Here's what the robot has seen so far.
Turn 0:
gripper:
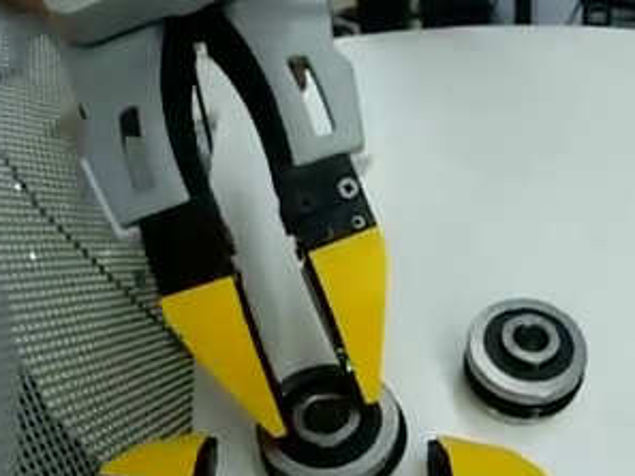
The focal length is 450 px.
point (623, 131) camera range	11.2 inches
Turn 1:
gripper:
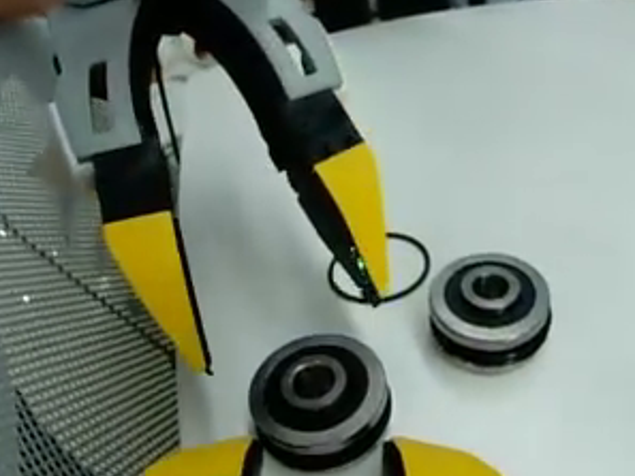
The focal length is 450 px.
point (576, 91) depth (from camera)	11.9 inches
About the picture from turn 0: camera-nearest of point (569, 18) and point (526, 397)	Point (526, 397)
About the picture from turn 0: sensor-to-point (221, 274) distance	4.5 inches
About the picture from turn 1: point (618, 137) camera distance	9.4 inches
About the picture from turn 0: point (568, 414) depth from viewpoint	5.1 inches
